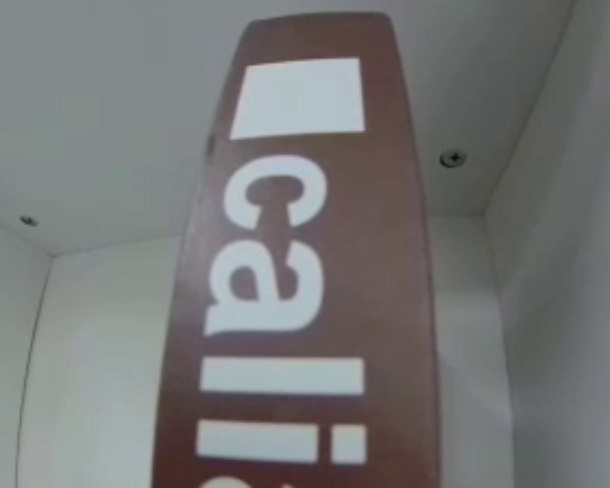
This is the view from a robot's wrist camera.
Say the depth of the spot at (112, 216). (in centimetres) No need to be exact. 23 cm
Find the depth of the spot at (587, 465). (in centimetres) No need to be exact. 8 cm
whether the spot at (29, 395) is farther from the viewer than the spot at (584, 295)
Return a boolean. true
What is the depth value of the spot at (77, 323) in centimetres? No need to be exact. 22 cm
If you stretched a string from the spot at (584, 295) straight to the spot at (29, 395), how long would it be in centimetres? No need to be exact. 36 cm
What is the depth value of the spot at (458, 49) in centimetres? No need to be exact. 12 cm
Estimate the camera's range to the spot at (94, 316). (in centimetres) No need to be exact. 22 cm
Give me the direct distance from the spot at (587, 465) to the spot at (112, 216). (in centimetres) No need to be exact. 31 cm
